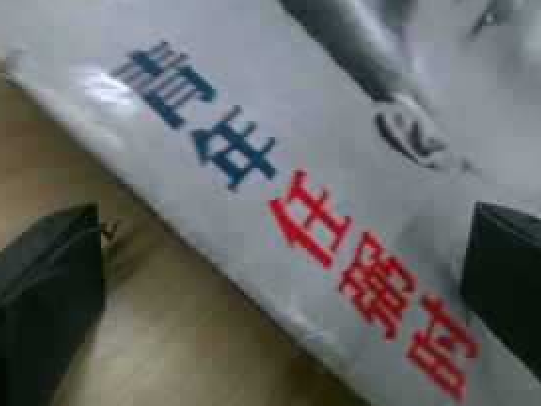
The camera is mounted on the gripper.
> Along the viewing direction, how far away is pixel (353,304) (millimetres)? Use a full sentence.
Measured from the camera, pixel (353,304) is 78 mm away.
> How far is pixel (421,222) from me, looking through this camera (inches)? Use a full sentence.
The z-distance from the camera to pixel (421,222) is 3.7 in.
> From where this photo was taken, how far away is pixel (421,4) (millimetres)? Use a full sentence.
Along the camera's viewing axis, pixel (421,4) is 115 mm out.
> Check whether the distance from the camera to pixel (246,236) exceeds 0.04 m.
Yes.
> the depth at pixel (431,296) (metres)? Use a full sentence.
The depth of pixel (431,296) is 0.088 m.
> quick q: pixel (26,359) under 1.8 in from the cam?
No.
